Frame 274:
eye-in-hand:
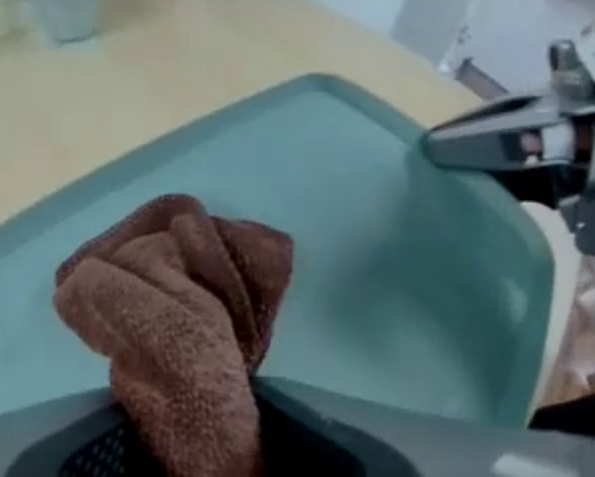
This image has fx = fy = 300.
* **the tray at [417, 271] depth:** 17.7 centimetres.
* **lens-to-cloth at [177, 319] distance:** 8.7 centimetres.
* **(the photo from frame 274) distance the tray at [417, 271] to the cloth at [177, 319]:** 13.9 centimetres.
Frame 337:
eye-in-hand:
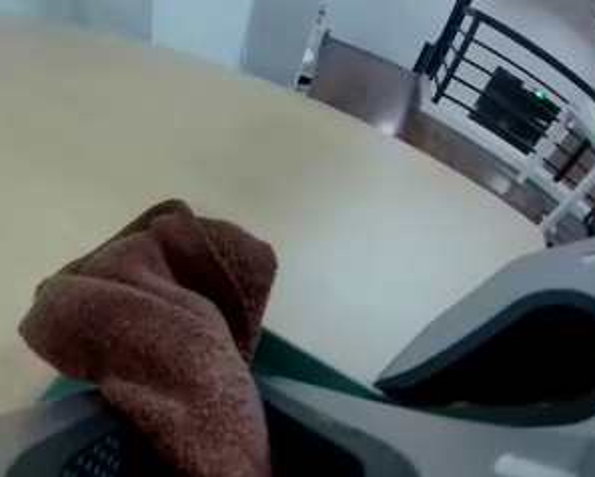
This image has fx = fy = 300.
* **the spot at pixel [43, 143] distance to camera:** 15.0 centimetres.
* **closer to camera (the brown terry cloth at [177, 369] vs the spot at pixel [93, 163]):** The brown terry cloth at [177, 369].
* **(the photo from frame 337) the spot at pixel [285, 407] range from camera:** 8.7 centimetres.
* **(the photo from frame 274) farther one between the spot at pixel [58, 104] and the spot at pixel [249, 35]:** The spot at pixel [249, 35].
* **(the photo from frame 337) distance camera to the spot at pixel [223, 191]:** 17.5 centimetres.
